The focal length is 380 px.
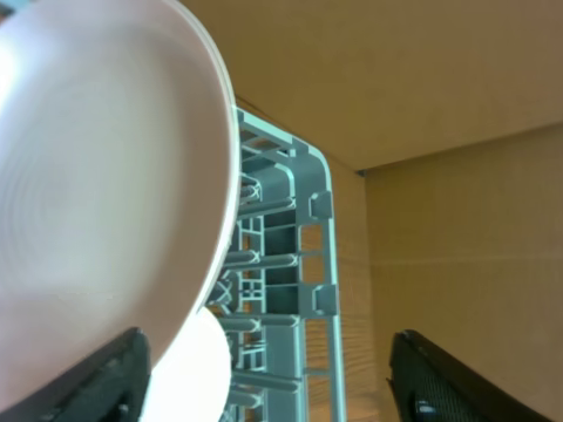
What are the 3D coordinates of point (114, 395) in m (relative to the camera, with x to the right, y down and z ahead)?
(-0.033, 0.037, 0.074)

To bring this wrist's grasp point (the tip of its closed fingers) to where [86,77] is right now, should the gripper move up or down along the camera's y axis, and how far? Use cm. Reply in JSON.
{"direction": "up", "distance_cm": 9.6}

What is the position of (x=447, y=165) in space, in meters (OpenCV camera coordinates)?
(0.269, -0.073, 0.625)

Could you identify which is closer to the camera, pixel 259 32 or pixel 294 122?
pixel 259 32

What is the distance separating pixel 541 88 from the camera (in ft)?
1.459

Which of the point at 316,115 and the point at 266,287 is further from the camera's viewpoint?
the point at 316,115

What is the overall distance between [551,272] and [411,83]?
32.6 centimetres

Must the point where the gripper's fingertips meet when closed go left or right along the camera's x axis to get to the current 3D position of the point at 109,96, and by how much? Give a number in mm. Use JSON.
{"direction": "left", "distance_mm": 73}

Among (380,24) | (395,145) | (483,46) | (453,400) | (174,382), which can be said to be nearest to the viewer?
(453,400)

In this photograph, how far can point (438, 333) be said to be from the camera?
584mm

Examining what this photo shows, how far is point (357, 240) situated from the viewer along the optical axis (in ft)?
2.129

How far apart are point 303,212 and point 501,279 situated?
0.343 metres

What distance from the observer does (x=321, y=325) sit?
0.393 meters

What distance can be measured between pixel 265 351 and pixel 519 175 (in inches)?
17.62

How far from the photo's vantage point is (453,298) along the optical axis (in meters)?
0.583

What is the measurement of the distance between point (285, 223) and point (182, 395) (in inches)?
8.72

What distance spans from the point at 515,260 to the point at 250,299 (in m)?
0.397

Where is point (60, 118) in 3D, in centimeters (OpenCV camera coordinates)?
(-10.4, -4.3, 17.5)

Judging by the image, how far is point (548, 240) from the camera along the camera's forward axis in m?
0.529

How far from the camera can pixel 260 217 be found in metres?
0.423

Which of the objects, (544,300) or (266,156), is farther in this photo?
(544,300)

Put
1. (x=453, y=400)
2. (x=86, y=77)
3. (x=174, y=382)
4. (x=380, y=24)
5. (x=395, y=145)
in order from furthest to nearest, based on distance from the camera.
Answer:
(x=395, y=145)
(x=380, y=24)
(x=174, y=382)
(x=86, y=77)
(x=453, y=400)

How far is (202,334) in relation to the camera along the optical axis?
0.781 feet

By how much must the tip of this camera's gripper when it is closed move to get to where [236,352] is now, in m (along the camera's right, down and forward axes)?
(-0.040, 0.101, 0.270)

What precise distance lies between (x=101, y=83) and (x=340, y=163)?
0.515 meters

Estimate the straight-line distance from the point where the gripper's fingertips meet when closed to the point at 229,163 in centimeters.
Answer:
6.7

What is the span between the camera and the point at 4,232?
0.581 feet
